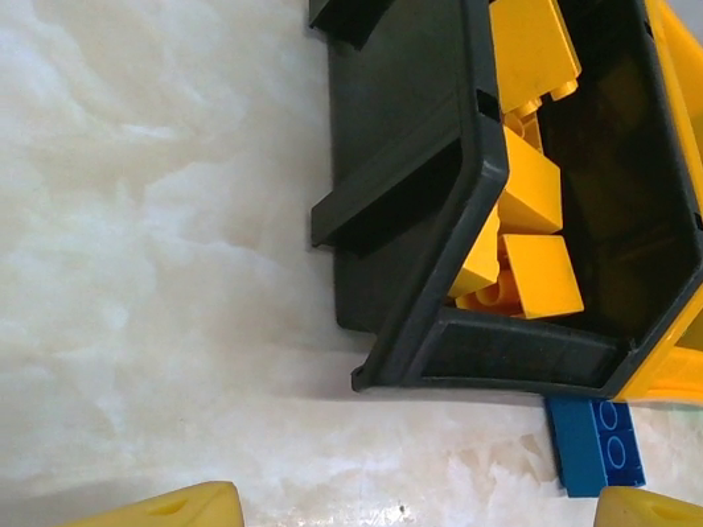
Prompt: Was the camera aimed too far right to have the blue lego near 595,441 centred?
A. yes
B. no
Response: B

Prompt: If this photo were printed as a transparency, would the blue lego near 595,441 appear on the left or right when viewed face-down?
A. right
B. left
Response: B

